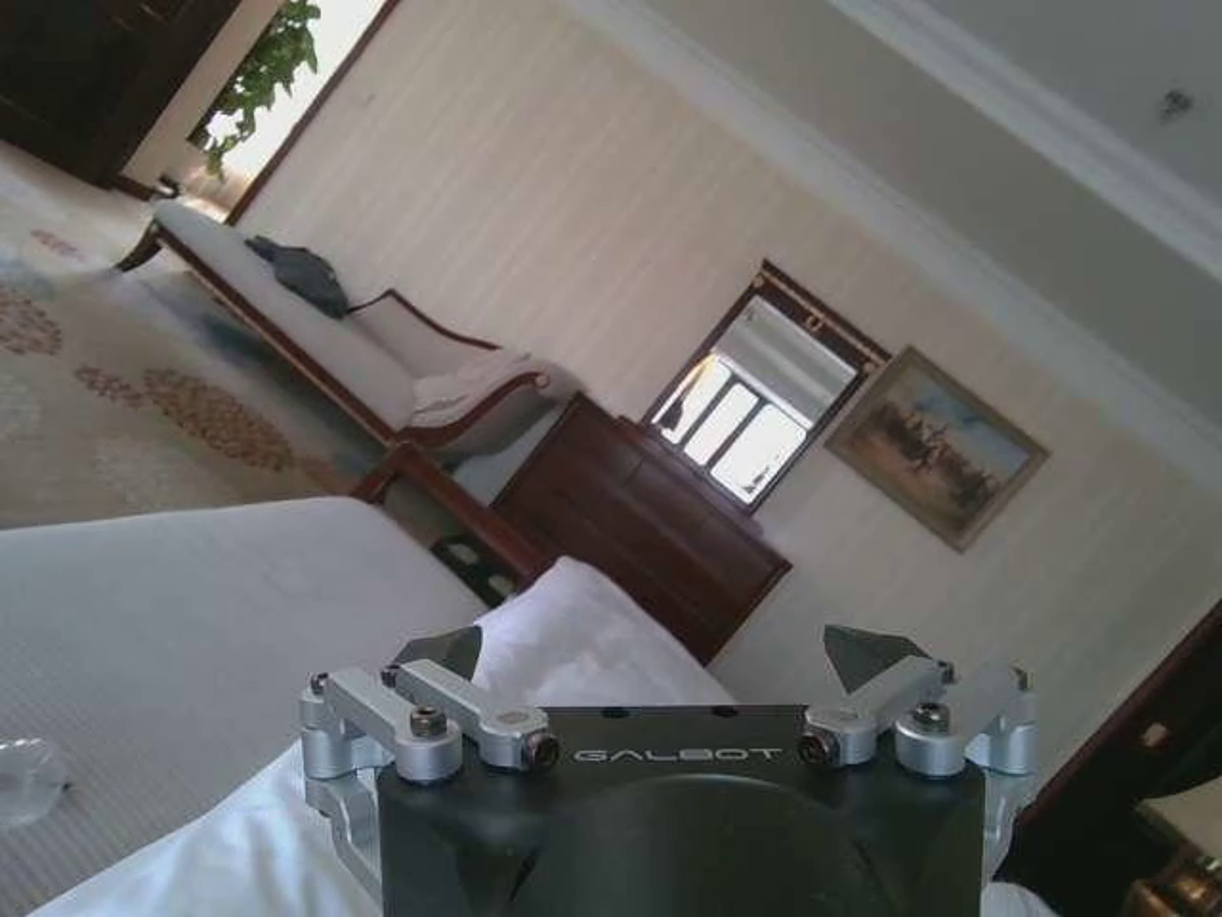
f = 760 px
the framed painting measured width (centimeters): 80
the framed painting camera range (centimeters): 349
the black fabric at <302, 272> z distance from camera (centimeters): 338
